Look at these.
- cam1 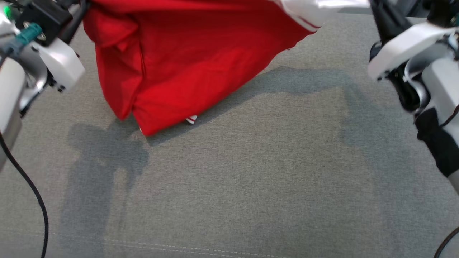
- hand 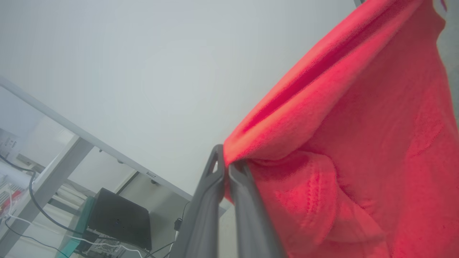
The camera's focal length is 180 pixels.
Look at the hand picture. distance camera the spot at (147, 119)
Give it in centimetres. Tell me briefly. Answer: Approximately 51.6 centimetres.
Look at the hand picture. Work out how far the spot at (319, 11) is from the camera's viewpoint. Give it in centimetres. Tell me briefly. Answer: Estimated at 57.6 centimetres.
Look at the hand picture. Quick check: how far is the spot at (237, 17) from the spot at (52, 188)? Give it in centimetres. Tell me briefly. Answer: Roughly 73.4 centimetres in a straight line.
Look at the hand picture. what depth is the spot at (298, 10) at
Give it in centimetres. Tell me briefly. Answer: About 55.4 centimetres from the camera.
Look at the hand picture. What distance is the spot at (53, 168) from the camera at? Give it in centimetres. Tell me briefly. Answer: It's roughly 46.5 centimetres from the lens.
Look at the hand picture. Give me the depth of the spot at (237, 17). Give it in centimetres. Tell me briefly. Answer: 50.5 centimetres from the camera.
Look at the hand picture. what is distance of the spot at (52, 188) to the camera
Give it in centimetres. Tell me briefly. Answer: Estimated at 50.6 centimetres.
